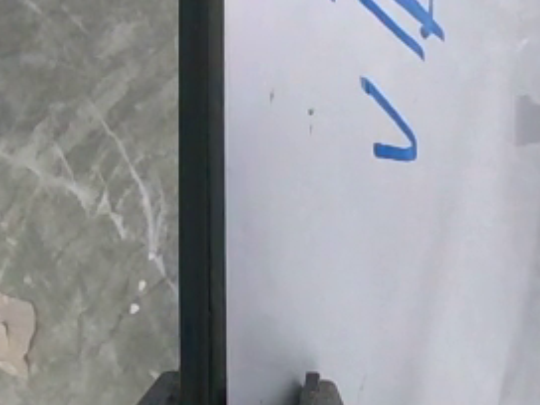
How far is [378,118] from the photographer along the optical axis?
0.627 feet

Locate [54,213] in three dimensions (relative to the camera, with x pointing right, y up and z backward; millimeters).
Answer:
(-93, -5, -374)

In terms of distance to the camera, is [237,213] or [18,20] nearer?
[237,213]

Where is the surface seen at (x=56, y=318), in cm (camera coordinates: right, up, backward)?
(-9.1, -5.0, -36.4)

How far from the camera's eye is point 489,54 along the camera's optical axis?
0.290m

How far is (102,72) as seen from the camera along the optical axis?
0.392 m

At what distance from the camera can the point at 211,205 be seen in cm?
12.7

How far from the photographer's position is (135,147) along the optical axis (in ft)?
1.269

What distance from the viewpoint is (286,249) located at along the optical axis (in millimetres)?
146

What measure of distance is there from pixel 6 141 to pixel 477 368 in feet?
0.759

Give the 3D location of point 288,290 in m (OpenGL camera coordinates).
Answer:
(0.003, -0.015, -0.145)

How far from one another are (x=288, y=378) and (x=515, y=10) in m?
0.237

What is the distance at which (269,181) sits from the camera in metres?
0.144

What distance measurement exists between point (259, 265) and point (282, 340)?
14mm

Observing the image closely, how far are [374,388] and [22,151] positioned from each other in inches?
9.78

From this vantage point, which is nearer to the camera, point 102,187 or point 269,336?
point 269,336

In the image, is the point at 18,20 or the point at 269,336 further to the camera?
the point at 18,20

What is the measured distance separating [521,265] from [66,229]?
191 mm

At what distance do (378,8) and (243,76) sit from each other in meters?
0.068

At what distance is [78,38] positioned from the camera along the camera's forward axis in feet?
1.291

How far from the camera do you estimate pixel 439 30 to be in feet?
0.792
